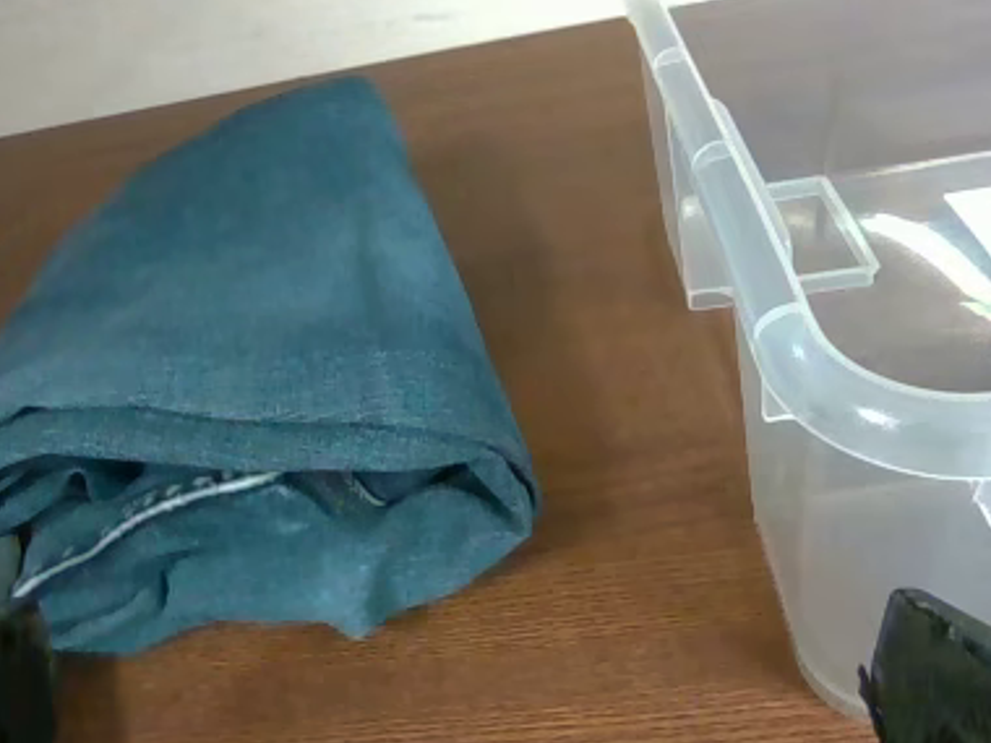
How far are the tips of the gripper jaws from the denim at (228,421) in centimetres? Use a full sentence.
The Euclidean distance from the gripper fingertips to the denim at (228,421) is 17 centimeters.
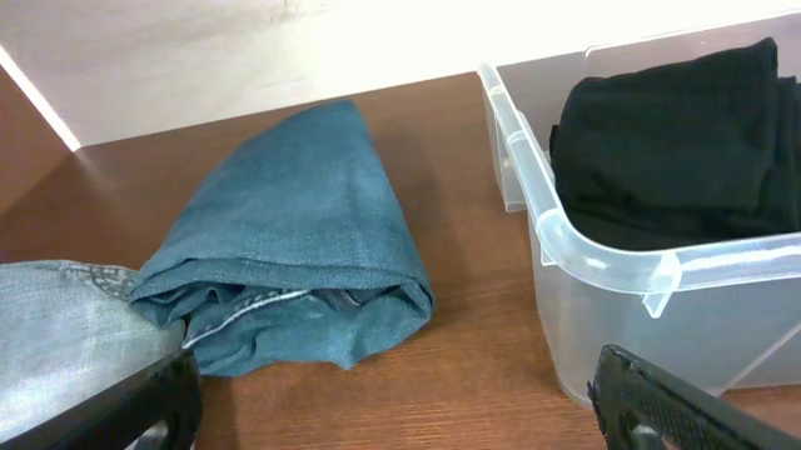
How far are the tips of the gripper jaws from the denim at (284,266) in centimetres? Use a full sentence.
The Euclidean distance from the gripper fingertips to the denim at (284,266) is 17 centimeters.
